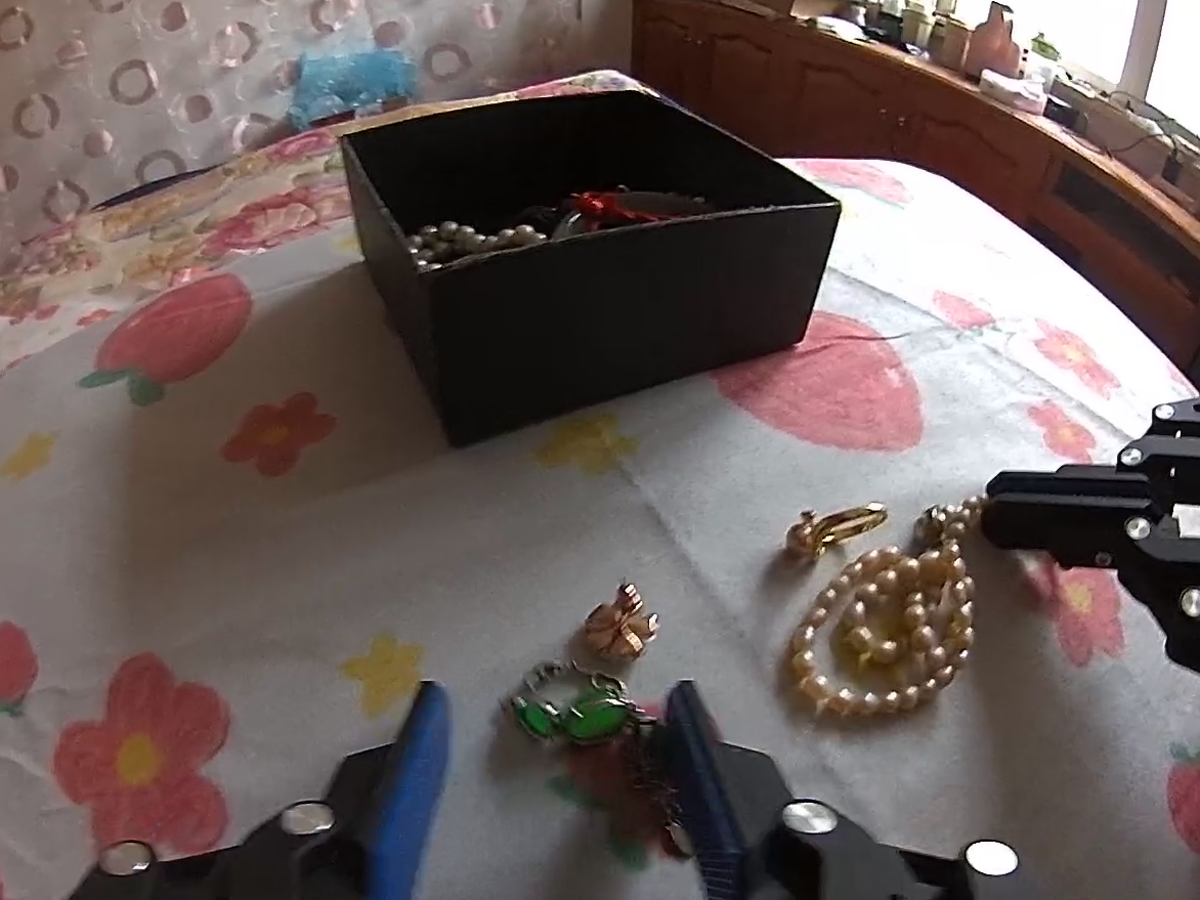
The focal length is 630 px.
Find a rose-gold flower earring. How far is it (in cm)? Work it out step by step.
Location: (619, 630)
Endpoints: (596, 652), (644, 606)
Span in the image = √((644 - 596)² + (652 - 606)²) = 66 px
Actual span ≈ 1.5 cm
Distance = focal length × actual span / span in the image = 630 × 1.5 / 66 = 14.3 cm
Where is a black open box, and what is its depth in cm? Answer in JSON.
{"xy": [612, 338], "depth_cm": 16.1}
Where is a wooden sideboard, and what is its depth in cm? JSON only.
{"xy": [1022, 154], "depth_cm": 79.2}
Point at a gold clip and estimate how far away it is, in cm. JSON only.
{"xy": [832, 529], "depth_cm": 14.6}
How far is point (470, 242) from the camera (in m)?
0.214
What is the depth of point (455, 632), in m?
0.138
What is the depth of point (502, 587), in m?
0.145
